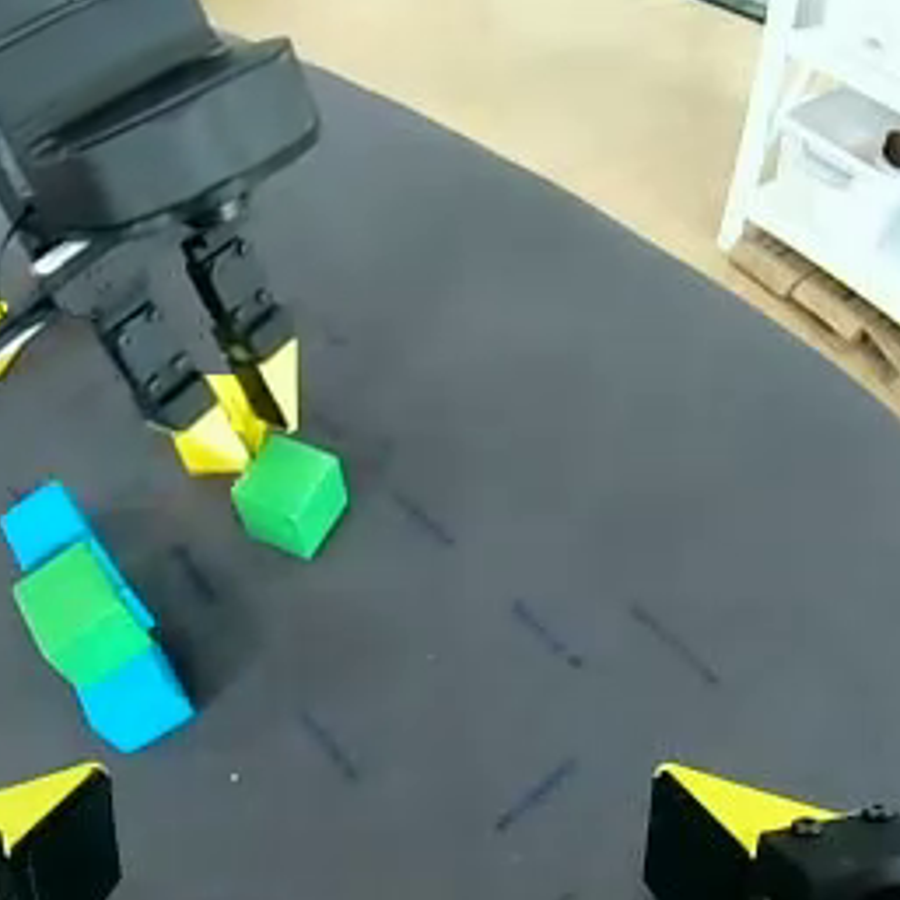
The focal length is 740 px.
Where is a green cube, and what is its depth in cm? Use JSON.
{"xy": [288, 499], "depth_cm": 26.2}
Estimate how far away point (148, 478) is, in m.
0.31
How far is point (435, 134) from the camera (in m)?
0.45
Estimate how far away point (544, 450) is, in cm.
30.5
